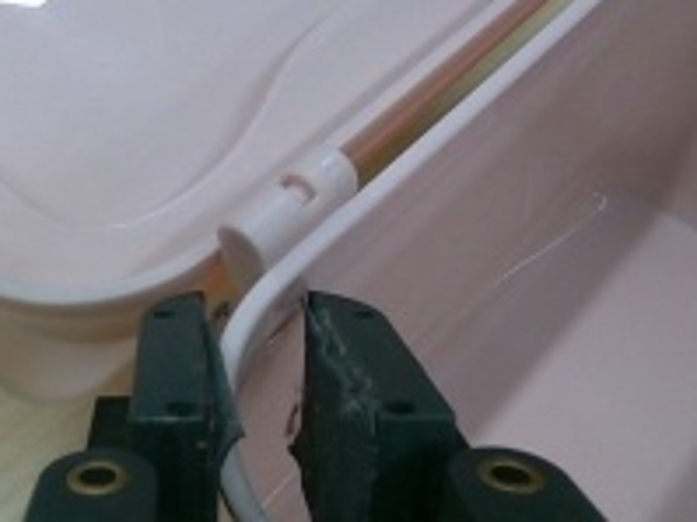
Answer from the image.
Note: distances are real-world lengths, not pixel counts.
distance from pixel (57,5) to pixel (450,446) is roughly 0.144 m
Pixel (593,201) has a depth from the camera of 0.272 m.
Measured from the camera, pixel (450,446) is 0.074 m away.
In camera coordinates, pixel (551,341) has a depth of 0.241 m.
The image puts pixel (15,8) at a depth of 0.167 m.
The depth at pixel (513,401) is 0.227 m.
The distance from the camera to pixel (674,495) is 0.221 m.
